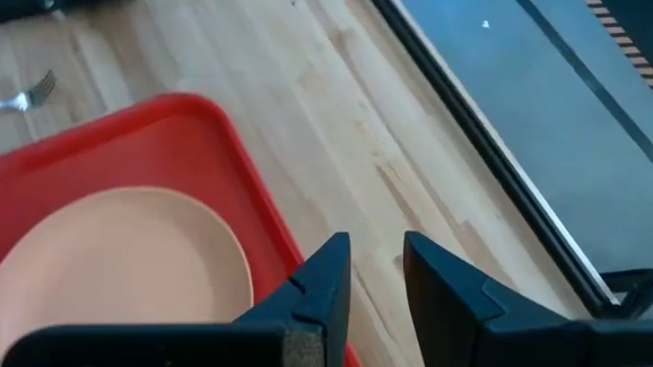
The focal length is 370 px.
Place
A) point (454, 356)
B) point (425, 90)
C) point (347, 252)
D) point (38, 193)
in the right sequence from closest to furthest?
1. point (454, 356)
2. point (347, 252)
3. point (38, 193)
4. point (425, 90)

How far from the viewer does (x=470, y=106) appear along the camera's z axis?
19.92 inches

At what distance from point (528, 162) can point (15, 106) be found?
157.8cm

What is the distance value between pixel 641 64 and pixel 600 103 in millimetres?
364

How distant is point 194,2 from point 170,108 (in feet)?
0.61

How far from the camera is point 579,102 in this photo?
1.59m

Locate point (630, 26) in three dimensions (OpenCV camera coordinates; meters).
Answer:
(1.547, -0.799, 1.764)

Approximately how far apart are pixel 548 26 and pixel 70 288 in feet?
6.86

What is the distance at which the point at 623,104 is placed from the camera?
1.60 m

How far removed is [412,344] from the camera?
41.0cm

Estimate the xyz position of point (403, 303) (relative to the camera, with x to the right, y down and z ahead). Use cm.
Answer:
(9.1, 14.0, 42.5)

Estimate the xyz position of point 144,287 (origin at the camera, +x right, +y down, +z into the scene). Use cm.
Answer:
(-19.6, 11.2, 40.3)

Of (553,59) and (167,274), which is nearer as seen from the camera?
(167,274)

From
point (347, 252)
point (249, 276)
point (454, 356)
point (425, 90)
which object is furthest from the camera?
point (425, 90)

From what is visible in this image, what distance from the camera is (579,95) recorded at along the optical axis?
160.1 centimetres

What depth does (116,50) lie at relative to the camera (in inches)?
19.96

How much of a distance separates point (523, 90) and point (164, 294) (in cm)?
167.4

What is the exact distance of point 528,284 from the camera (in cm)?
44.1

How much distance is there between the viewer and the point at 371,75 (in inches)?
20.66

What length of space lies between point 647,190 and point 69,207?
6.381 ft

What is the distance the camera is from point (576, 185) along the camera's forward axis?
1.45 meters

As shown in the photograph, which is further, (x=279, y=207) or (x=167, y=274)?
(x=279, y=207)

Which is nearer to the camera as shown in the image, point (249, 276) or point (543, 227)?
point (249, 276)
